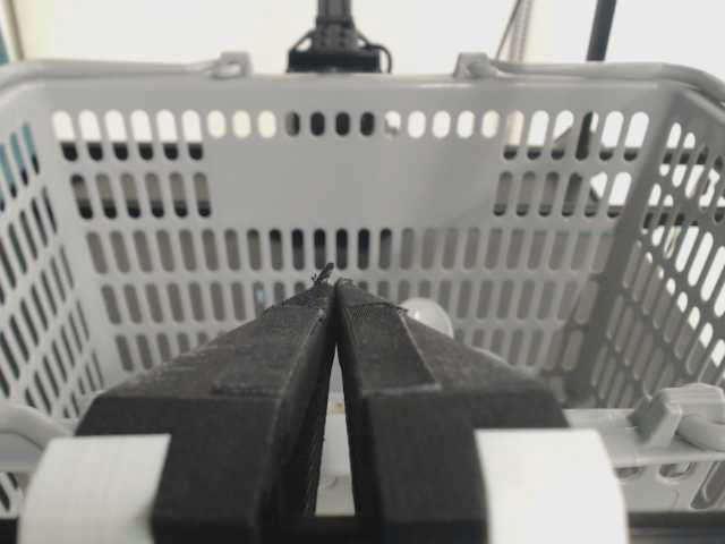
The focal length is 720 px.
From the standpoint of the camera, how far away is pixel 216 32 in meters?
0.903

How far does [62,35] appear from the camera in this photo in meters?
0.902

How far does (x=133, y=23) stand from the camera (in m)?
0.896

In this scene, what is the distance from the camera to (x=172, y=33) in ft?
2.963

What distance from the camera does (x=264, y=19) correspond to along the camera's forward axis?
2.941 feet

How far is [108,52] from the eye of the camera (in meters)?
0.914
